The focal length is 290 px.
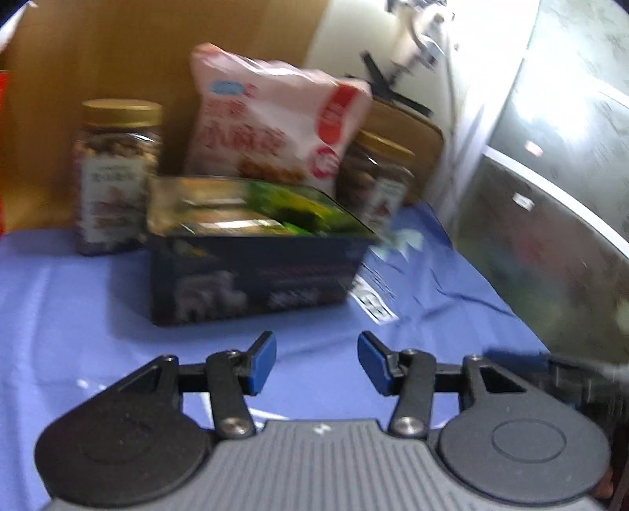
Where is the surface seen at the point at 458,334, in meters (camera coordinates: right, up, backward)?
(0.170, -0.079, -0.330)

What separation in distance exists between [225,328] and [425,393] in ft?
0.624

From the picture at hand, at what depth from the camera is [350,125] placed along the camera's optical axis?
0.364m

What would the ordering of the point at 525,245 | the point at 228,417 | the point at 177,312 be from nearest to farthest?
the point at 228,417 → the point at 177,312 → the point at 525,245

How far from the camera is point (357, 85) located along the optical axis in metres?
0.342

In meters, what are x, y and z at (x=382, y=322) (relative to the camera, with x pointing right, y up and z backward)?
(0.063, -0.054, -0.302)

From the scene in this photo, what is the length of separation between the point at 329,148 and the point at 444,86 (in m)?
0.364

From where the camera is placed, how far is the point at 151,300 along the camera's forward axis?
19.2 centimetres

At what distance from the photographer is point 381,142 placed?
1.232 ft

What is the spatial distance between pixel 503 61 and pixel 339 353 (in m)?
0.696

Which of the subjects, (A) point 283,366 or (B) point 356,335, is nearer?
(A) point 283,366

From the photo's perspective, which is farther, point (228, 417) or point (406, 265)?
point (406, 265)

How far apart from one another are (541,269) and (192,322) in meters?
0.605

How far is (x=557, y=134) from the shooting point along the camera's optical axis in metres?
0.398

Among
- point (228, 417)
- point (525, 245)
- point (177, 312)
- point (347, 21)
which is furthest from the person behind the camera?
point (525, 245)

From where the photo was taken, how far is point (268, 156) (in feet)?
1.021

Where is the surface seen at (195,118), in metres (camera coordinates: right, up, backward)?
(-0.155, 0.186, -0.300)

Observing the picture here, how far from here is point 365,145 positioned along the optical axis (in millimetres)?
389

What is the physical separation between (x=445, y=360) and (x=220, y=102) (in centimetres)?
36.3

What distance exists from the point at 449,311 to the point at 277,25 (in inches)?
17.32

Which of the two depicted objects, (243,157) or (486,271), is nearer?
(243,157)

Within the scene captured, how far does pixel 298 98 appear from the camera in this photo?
11.87 inches

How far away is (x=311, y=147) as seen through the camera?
0.333m
